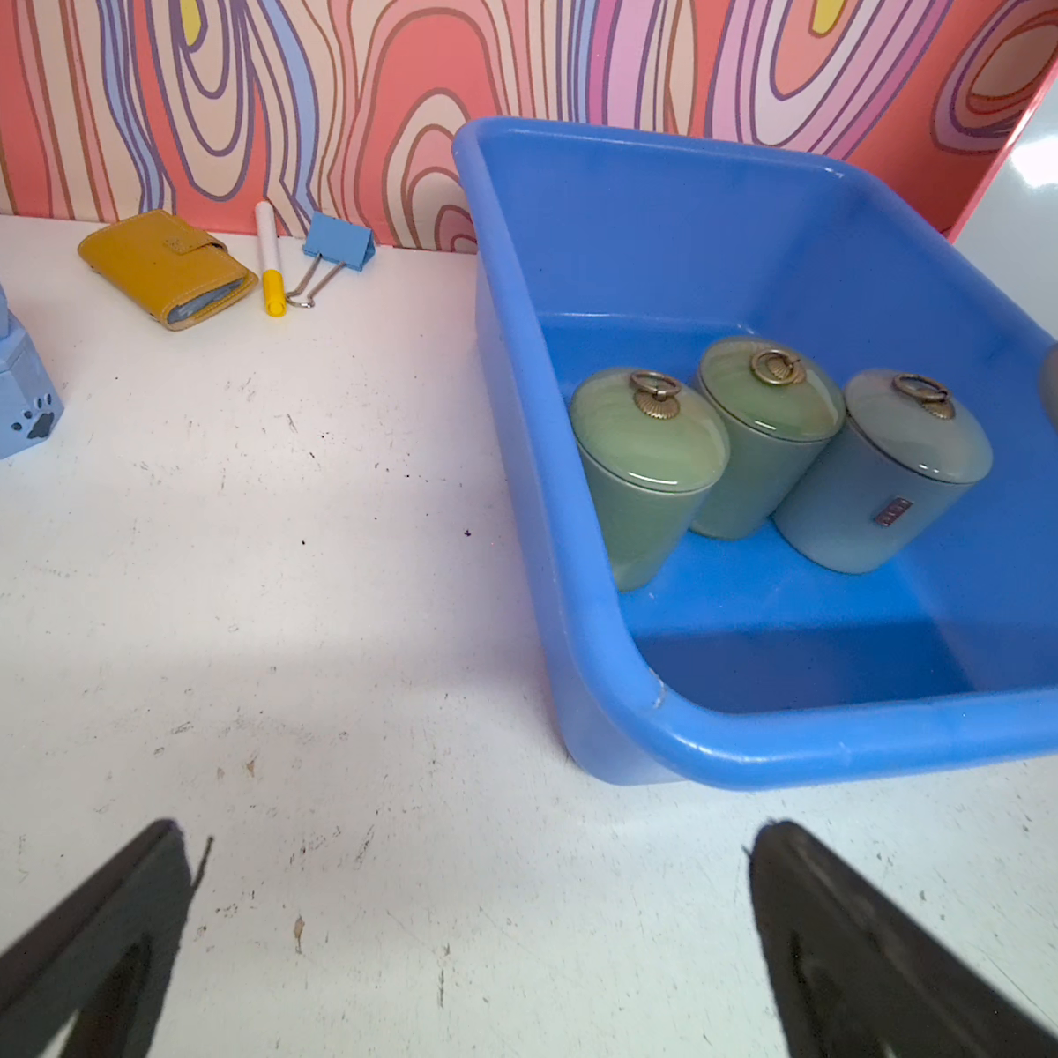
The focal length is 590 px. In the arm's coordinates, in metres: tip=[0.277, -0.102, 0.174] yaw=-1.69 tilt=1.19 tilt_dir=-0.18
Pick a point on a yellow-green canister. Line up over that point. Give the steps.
Yellow-green canister: at (774, 394)
Going straight down, the gripper lands at: (401, 976)
Error right in the picture ≈ 0.170 m
Error up in the picture ≈ 0.221 m
Picture right, in the arm's axes = (cos(yaw), sin(yaw)) = (cos(-1.69), sin(-1.69)) = (-0.119, -0.993)
Picture up, in the arm's axes = (-sin(yaw), cos(yaw)) = (0.993, -0.119)
Move = error right * picture right + error up * picture up = 0.170 * (-0.119, -0.993) + 0.221 * (0.993, -0.119) = (0.199, -0.195) m
Goal = tip + move = (0.277, -0.102) + (0.199, -0.195) = (0.476, -0.297) m
Length of the move = sqrt(0.199^2 + (-0.195)^2) = 0.279 m
Lined up before moving (within 0.02 m)? 0.279 >= 0.02, so no
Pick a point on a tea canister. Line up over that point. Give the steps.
Tea canister: at (909, 453)
Going straight down, the gripper lands at: (401, 976)
Error right in the picture ≈ 0.238 m
Error up in the picture ≈ 0.195 m
Picture right, in the arm's axes = (cos(yaw), sin(yaw)) = (cos(-1.69), sin(-1.69)) = (-0.119, -0.993)
Picture up, in the arm's axes = (-sin(yaw), cos(yaw)) = (0.993, -0.119)
Move = error right * picture right + error up * picture up = 0.238 * (-0.119, -0.993) + 0.195 * (0.993, -0.119) = (0.165, -0.260) m
Goal = tip + move = (0.277, -0.102) + (0.165, -0.260) = (0.442, -0.362) m
Length of the move = sqrt(0.165^2 + (-0.260)^2) = 0.308 m
Lined up before moving (within 0.02 m)? 0.308 >= 0.02, so no
